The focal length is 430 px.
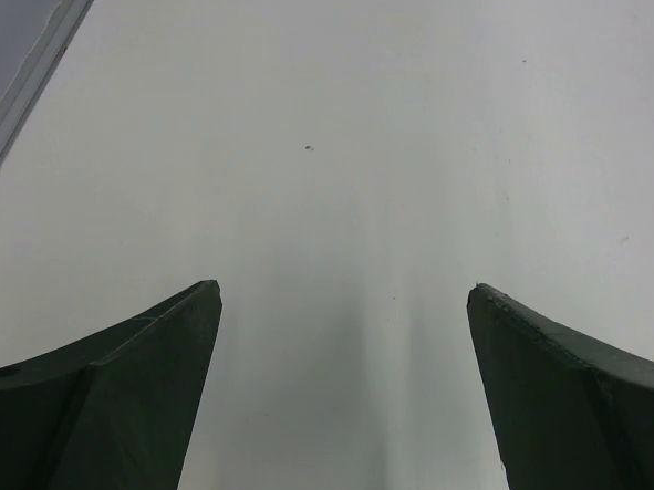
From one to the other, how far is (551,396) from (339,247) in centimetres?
15.6

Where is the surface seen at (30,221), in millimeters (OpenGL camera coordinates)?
(-162, 13, -238)

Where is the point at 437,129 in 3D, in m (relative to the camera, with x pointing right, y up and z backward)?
(0.072, 0.075, -0.277)

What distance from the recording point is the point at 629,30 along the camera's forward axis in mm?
333

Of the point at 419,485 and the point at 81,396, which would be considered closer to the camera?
the point at 81,396

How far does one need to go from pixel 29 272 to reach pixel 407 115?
236 millimetres

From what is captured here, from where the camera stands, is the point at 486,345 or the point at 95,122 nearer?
the point at 486,345

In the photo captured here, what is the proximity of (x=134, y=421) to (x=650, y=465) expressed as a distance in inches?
3.68

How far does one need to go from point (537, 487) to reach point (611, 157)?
0.812 feet

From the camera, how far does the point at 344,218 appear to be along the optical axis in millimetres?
244

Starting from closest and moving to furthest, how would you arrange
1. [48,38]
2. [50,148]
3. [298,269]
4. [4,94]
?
[298,269]
[50,148]
[4,94]
[48,38]

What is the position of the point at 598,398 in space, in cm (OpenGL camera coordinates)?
(4.6, -2.6, -7.2)

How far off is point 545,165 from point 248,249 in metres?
0.189

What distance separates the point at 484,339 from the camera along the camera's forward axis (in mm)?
131

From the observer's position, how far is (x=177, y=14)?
1.068 feet

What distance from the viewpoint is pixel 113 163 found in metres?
0.259

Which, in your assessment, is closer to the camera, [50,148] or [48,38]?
[50,148]

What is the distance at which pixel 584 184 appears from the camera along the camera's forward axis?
260 millimetres

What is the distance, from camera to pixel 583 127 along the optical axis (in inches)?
11.08

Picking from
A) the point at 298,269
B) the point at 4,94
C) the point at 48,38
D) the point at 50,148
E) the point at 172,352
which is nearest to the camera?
the point at 172,352

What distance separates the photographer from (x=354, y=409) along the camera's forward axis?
0.196 metres

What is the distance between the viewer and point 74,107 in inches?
10.96

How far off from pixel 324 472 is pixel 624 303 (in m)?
0.176
